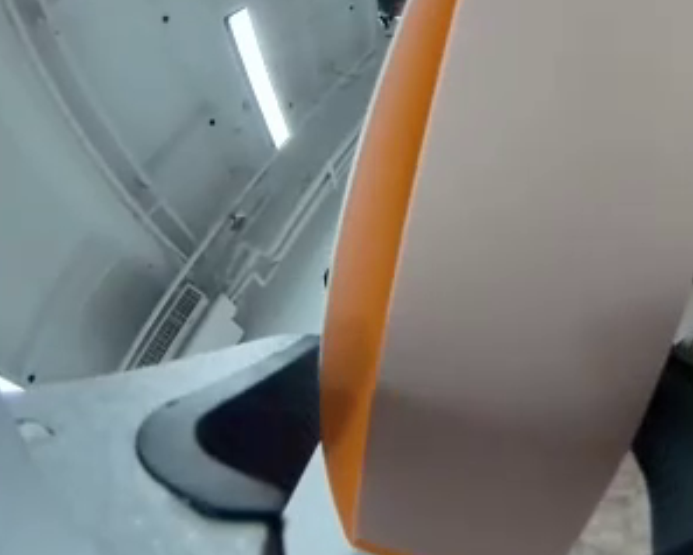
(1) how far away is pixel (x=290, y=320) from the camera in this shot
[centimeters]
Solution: about 377.6 centimeters
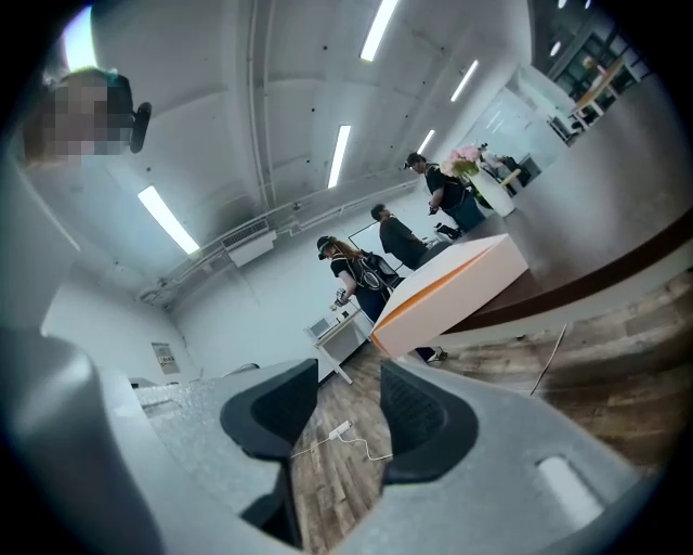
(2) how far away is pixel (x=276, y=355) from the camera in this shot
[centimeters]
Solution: about 289.4 centimeters
